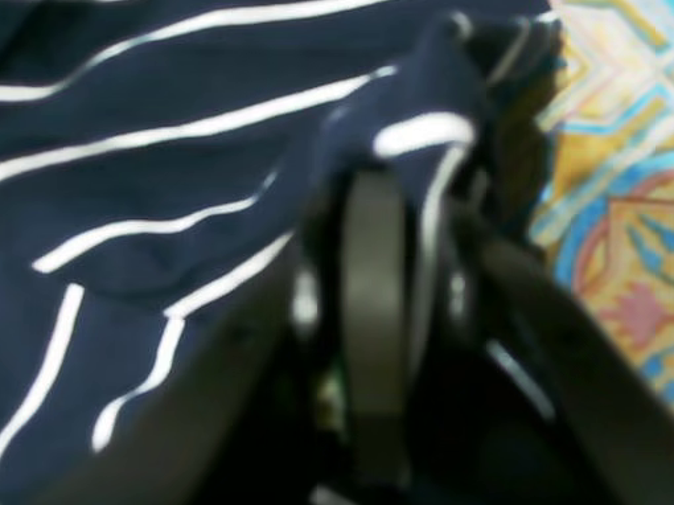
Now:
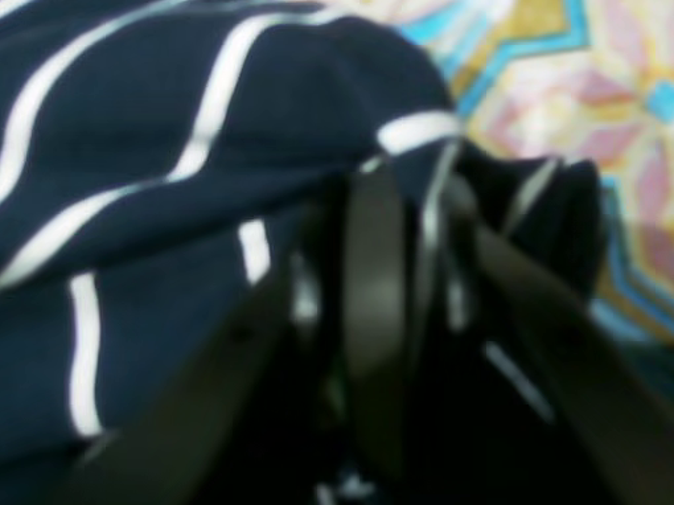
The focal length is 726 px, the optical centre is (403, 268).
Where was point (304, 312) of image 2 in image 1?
on the gripper
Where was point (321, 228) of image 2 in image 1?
on the gripper
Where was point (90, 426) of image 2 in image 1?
out of view
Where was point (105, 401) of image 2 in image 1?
out of view
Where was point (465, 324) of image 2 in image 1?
on the gripper
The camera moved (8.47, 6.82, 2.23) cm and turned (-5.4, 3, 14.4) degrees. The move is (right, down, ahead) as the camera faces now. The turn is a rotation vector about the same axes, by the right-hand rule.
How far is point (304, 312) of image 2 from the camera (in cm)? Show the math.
Same point in image 1: it moves with the camera, so can't triangulate
Depth by eye ≈ 9.1 cm
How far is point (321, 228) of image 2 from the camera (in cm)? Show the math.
Same point in image 1: it moves with the camera, so can't triangulate
Depth by eye ≈ 10.1 cm
